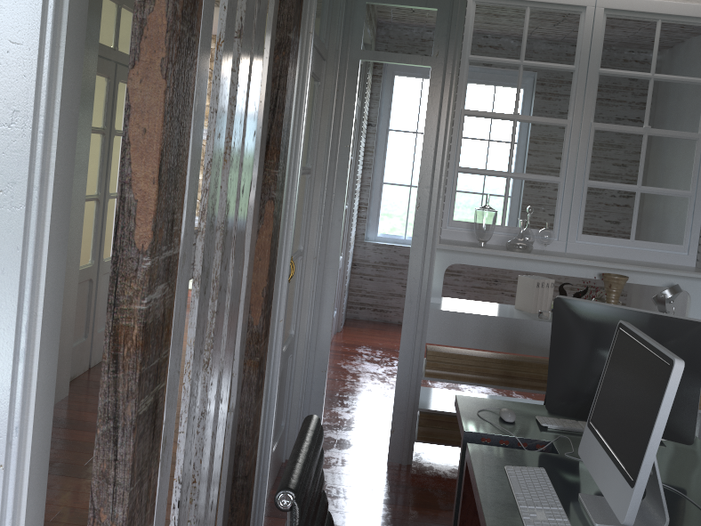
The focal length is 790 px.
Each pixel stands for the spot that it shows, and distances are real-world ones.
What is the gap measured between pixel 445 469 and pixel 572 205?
5.33ft

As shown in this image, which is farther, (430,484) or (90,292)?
(90,292)

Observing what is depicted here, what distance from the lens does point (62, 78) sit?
1608mm

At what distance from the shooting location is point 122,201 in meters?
1.33

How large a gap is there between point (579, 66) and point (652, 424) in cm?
294

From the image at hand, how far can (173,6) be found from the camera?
128 centimetres

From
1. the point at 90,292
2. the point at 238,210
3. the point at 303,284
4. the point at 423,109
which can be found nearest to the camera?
the point at 238,210

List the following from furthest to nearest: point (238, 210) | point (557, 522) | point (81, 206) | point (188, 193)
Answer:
point (81, 206) → point (238, 210) → point (557, 522) → point (188, 193)

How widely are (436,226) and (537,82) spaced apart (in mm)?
1053

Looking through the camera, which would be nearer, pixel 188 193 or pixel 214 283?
pixel 188 193

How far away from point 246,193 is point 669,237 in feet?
9.86

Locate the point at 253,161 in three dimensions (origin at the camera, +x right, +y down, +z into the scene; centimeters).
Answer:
(-30, -32, 246)

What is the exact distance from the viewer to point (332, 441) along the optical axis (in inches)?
180

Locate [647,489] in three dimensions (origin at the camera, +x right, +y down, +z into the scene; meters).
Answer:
(0.82, 0.62, 2.20)

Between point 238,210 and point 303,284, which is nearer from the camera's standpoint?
point 238,210

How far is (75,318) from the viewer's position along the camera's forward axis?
190 inches

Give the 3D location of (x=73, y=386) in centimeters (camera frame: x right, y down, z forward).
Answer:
(-174, 77, 505)

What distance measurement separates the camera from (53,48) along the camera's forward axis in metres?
1.59

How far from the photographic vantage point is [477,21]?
14.4 feet

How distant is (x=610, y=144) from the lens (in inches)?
174

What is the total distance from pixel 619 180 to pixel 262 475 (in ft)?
8.69

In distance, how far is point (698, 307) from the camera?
4331mm

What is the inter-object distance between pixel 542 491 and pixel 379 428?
2707 millimetres
